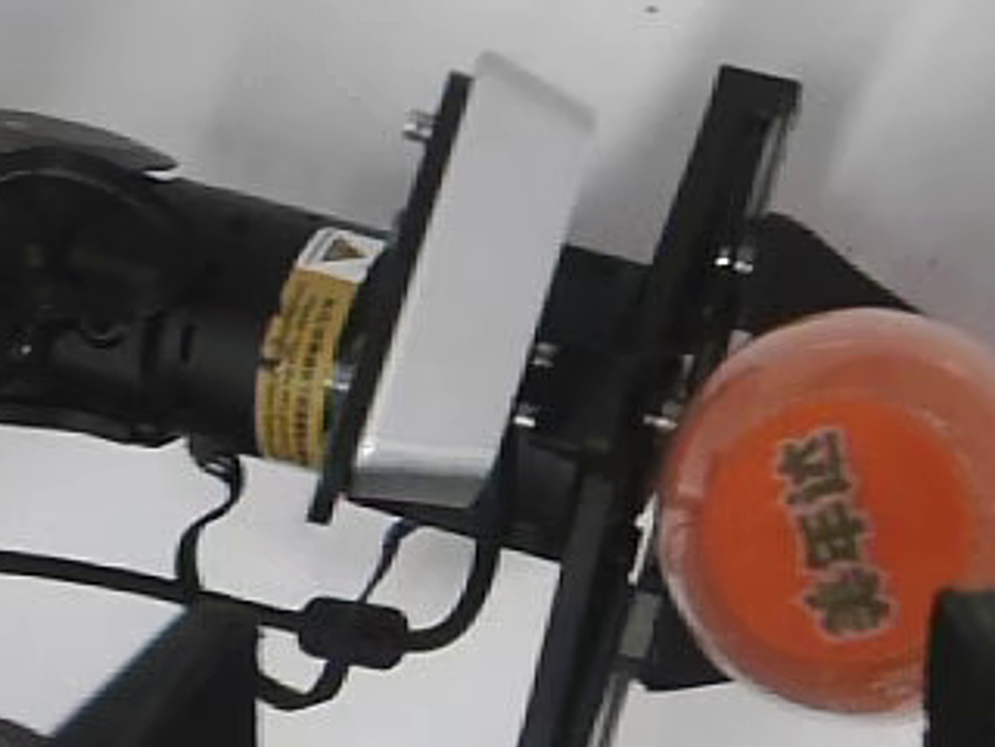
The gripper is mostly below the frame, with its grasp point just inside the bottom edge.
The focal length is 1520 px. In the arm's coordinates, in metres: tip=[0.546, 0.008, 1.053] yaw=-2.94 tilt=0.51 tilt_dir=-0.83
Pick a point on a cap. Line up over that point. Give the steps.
Cap: pixel (862, 508)
Spot straight below the gripper: (712, 625)
Error right in the image ≈ 0.017 m
Error up in the image ≈ 0.014 m
Image right, in the arm's axes = (cos(yaw), sin(yaw)) = (cos(-2.94), sin(-2.94)) = (-0.980, -0.200)
Image up, in the arm's axes = (-sin(yaw), cos(yaw)) = (0.200, -0.980)
Move = error right × image right + error up × image up = 0.017 × (-0.980, -0.200) + 0.014 × (0.200, -0.980) = (-0.014, -0.017) m
Target = tip + move = (0.546, 0.008) + (-0.014, -0.017) = (0.532, -0.009) m
Distance to move = √((-0.014)² + (-0.017)²) = 0.022 m
Lined up before moving (within 0.02 m)? 0.022 ≥ 0.02, so no
